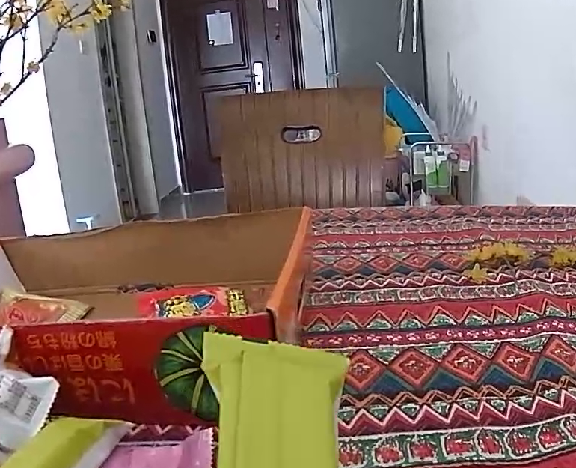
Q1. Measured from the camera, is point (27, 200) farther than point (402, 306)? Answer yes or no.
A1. yes

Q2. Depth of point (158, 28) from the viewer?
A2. 4.48 m

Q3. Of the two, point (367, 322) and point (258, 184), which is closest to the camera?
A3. point (367, 322)

